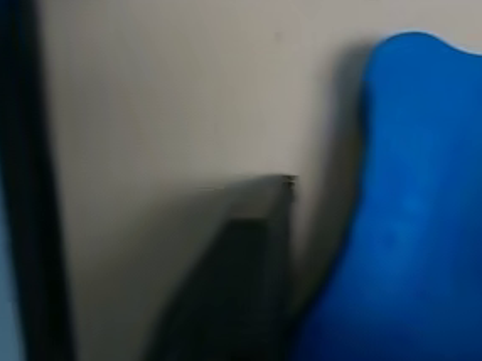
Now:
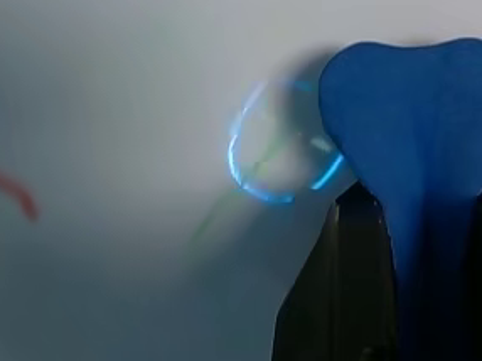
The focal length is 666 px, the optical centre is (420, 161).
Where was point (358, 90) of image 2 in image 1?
moved
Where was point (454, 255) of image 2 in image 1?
moved
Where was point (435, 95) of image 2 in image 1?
moved
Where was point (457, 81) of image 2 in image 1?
moved
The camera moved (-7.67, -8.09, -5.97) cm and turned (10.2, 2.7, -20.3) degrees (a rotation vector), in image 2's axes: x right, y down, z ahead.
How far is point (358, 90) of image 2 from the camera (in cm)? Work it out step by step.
In image 1: it moved, so can't triangulate
Depth by eye ≈ 12.8 cm
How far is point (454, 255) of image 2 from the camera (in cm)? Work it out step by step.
In image 1: it moved, so can't triangulate
Depth by eye ≈ 12.6 cm
